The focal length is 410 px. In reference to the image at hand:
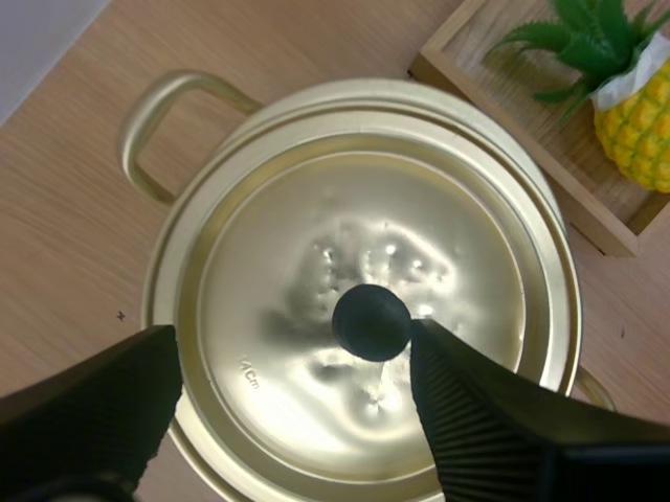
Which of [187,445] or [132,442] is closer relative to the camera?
[132,442]

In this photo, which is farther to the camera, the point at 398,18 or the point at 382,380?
the point at 398,18

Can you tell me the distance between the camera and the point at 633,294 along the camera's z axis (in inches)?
9.49

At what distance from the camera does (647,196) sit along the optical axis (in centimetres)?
23.1

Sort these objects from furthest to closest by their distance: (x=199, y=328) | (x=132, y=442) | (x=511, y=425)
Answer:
(x=199, y=328), (x=132, y=442), (x=511, y=425)

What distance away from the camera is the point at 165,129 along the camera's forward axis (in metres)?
0.222

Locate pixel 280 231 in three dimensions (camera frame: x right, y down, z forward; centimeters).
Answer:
(-2.4, -0.7, 15.7)

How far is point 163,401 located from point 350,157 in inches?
4.12

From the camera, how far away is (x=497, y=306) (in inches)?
6.38

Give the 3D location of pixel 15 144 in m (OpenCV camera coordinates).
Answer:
(-0.177, -0.057, 0.218)

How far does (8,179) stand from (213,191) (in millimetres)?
151

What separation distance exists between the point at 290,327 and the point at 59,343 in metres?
0.154

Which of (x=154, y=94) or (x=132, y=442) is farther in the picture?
(x=154, y=94)

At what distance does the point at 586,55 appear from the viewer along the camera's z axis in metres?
0.182

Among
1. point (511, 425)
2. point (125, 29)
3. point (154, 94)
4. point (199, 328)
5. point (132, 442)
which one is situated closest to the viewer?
point (511, 425)

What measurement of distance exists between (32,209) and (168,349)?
0.169 m

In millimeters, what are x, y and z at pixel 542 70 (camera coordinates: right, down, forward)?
(112, -100, 225)

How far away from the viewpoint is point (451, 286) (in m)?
0.158

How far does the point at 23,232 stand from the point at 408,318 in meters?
0.217

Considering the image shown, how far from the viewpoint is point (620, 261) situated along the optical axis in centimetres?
24.1

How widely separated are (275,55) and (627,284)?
0.802 ft

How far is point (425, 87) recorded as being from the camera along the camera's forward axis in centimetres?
16.0

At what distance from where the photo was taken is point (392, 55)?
22.7 cm
